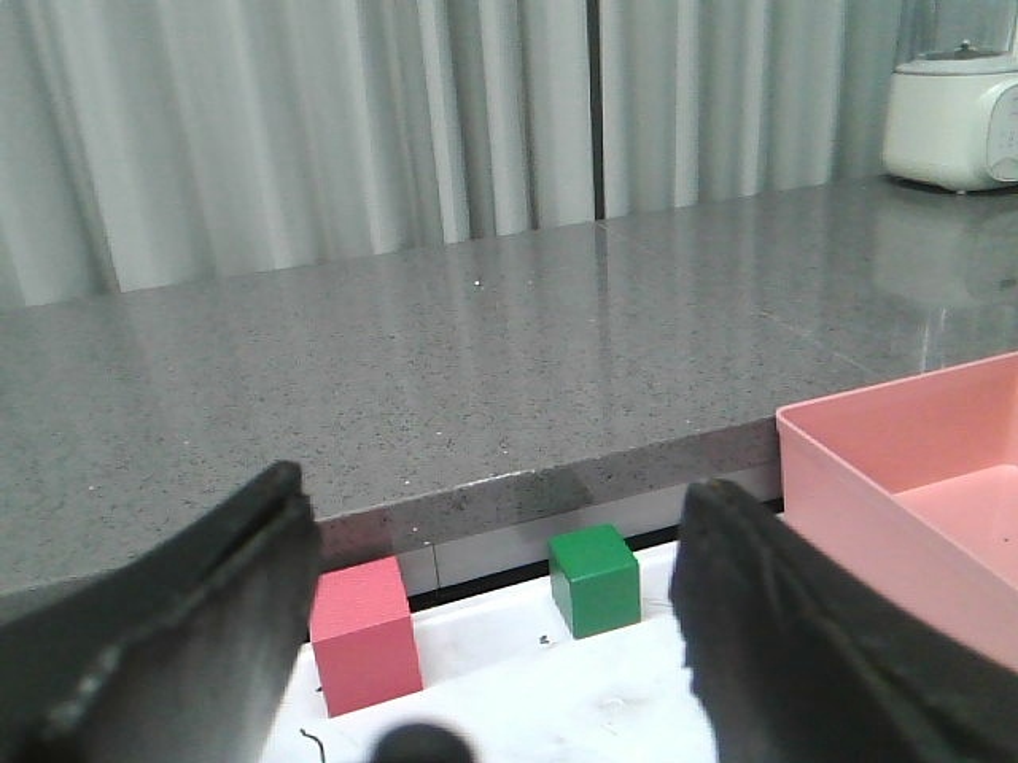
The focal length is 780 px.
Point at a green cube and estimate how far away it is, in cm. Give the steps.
Location: (595, 571)
Endpoints: (582, 529), (607, 629)
Apparent size = √((607 − 582)² + (629 − 529)²) = 103 px
Real size ≈ 6.6 cm
Distance from the camera = focal length × real size ÷ apparent size = 780 × 6.6 ÷ 103 = 50.0 cm
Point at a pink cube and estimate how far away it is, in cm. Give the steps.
Location: (361, 628)
Endpoints: (346, 569), (379, 702)
Apparent size = √((379 − 346)² + (702 − 569)²) = 137 px
Real size ≈ 8.2 cm
Distance from the camera = focal length × real size ÷ apparent size = 780 × 8.2 ÷ 137 = 46.7 cm
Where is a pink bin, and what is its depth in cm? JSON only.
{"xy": [899, 469], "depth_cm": 61.7}
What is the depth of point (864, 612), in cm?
7.8
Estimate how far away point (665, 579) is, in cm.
56.4
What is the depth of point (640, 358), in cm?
70.1
